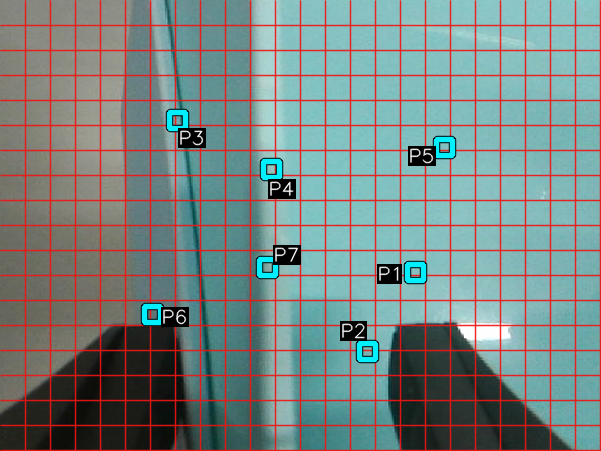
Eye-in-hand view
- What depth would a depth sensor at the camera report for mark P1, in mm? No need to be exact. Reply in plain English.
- From the lens, mark P1 is about 192 millimetres away.
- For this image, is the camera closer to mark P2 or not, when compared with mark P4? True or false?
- false
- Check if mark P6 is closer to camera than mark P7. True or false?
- false
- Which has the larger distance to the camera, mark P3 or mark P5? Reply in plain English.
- Checking mark P3 against mark P5, the farther from the camera turns out to be mark P5.
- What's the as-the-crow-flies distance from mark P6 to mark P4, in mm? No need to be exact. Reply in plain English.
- Straight-line distance, mark P6 to mark P4: 105 millimetres.
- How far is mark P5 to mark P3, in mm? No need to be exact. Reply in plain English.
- Measured in 3D, the distance from mark P5 to mark P3 is 128 millimetres.
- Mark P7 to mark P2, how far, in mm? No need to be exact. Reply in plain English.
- Between mark P7 and mark P2, the distance is 114 millimetres.
